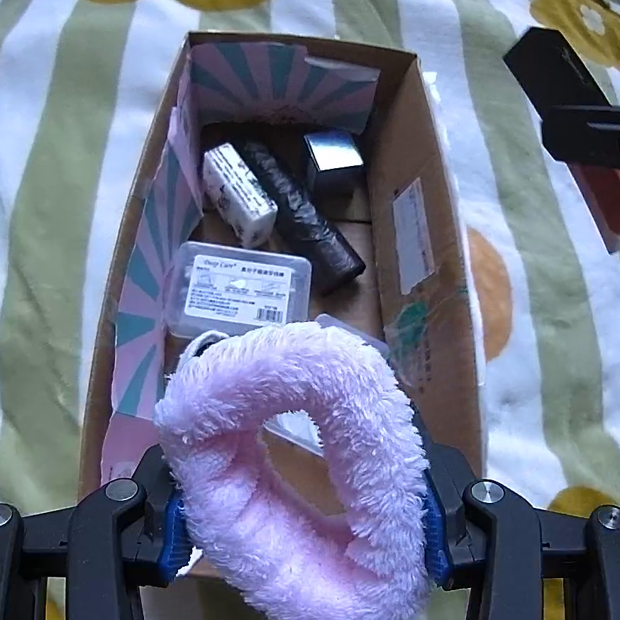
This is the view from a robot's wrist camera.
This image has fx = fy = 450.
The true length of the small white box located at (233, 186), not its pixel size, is 78mm.
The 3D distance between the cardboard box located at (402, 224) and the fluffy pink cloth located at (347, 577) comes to 247mm.
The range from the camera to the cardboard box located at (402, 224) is 295mm.
